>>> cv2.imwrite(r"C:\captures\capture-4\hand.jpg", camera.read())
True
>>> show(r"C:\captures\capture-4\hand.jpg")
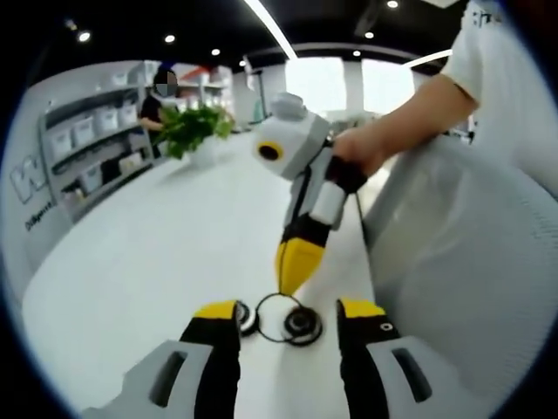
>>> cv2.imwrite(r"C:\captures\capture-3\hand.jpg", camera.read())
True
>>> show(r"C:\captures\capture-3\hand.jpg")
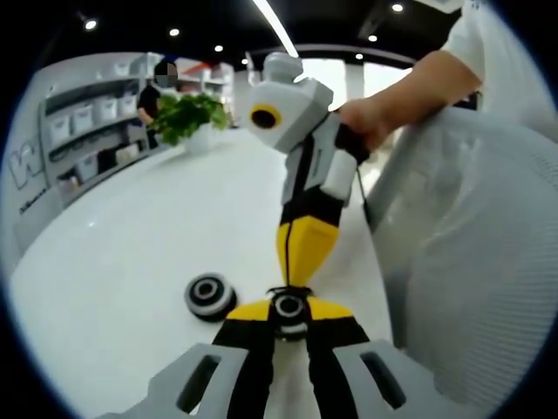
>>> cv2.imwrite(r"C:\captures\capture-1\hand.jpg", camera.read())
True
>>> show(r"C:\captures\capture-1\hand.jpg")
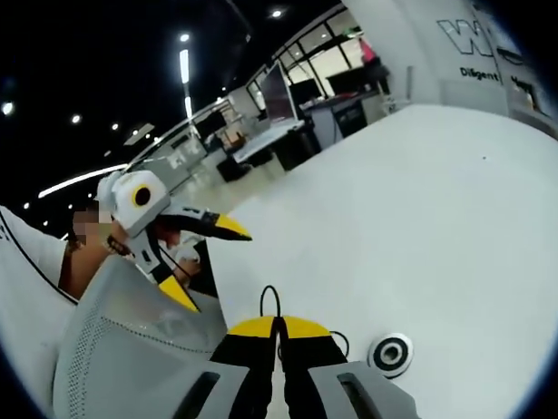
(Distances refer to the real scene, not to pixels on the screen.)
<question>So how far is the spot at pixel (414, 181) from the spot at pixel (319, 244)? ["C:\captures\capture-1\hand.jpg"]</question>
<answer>approximately 8.6 in</answer>
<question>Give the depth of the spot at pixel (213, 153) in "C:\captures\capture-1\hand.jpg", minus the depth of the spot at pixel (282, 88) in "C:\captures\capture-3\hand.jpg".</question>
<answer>133.9 in</answer>
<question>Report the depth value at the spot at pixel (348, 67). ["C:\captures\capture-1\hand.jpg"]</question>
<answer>approximately 100.4 in</answer>
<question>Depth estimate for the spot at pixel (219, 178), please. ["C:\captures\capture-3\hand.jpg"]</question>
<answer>approximately 16.3 in</answer>
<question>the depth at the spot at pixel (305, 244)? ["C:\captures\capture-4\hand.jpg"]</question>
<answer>approximately 5.5 in</answer>
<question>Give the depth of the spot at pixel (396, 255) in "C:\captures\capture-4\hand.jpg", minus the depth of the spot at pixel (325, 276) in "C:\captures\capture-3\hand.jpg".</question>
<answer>2.6 in</answer>
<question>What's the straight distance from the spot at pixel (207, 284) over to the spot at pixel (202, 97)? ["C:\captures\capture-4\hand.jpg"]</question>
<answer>approximately 143.1 in</answer>
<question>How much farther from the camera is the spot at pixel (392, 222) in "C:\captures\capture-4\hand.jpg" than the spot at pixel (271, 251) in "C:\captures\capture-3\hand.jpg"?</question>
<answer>2.5 in</answer>
